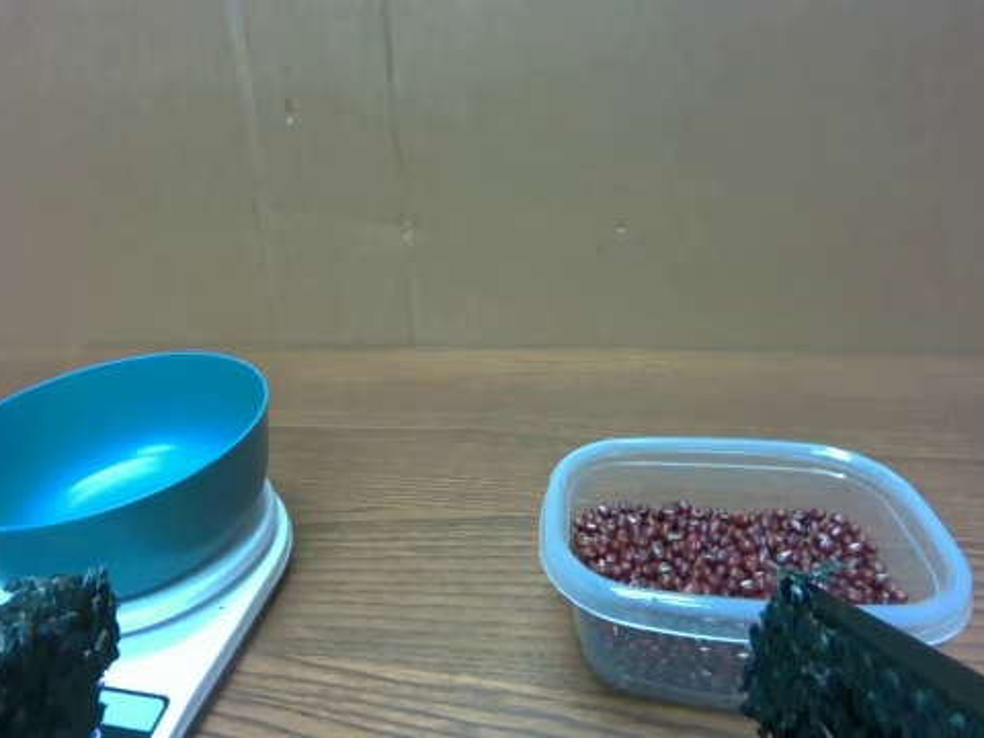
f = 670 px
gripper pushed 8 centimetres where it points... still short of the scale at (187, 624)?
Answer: yes
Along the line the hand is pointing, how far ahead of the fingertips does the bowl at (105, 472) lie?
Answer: approx. 26.1 centimetres
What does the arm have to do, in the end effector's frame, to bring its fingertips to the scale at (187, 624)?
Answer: 12.2 centimetres left, 17.0 centimetres down, 16.1 centimetres forward
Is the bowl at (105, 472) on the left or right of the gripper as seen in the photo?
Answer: left
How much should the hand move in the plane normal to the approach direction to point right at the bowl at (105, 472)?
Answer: 20.4 centimetres left, 15.2 centimetres down
